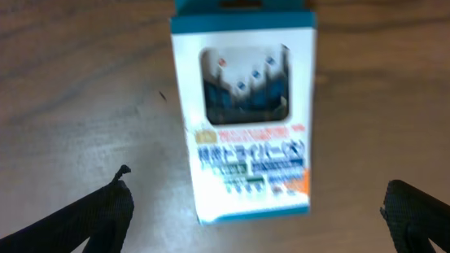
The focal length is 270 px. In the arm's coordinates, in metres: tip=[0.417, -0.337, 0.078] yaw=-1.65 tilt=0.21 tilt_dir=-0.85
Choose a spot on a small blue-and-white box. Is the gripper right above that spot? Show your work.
Small blue-and-white box: at (246, 98)
Spot straight below the gripper: (239, 133)
Gap right in the picture ≈ 0.004 m
Gap up in the picture ≈ 0.021 m
Picture right, in the arm's axes = (cos(yaw), sin(yaw)) = (cos(-1.65), sin(-1.65)) = (-0.079, -0.997)
Picture up, in the arm's axes = (-sin(yaw), cos(yaw)) = (0.997, -0.079)
Move = gap right × picture right + gap up × picture up = 0.004 × (-0.079, -0.997) + 0.021 × (0.997, -0.079) = (0.021, -0.006) m
New position = tip + move = (0.417, -0.337) + (0.021, -0.006) = (0.438, -0.343) m
Length of the move = √(0.021² + (-0.006)²) = 0.022 m
Lined up (within 0.02 m)? 0.022 ≥ 0.02, so no
